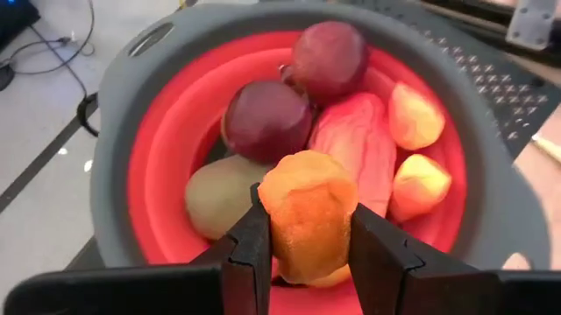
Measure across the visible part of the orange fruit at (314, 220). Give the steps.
Physical size ≈ 4.2 cm
Edges: (297, 153), (329, 274)
Size in pixels = √((329 − 297)² + (274 − 153)²) = 125 px
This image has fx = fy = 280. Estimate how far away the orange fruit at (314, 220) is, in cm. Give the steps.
Depth = focal length × physical size ÷ size in pixels = 280 × 4.2 ÷ 125 = 9.4 cm
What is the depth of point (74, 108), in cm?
146.1
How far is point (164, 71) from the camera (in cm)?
16.9
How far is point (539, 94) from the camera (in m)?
0.23
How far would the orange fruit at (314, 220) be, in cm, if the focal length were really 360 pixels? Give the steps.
Depth = focal length × physical size ÷ size in pixels = 360 × 4.2 ÷ 125 = 12.1 cm
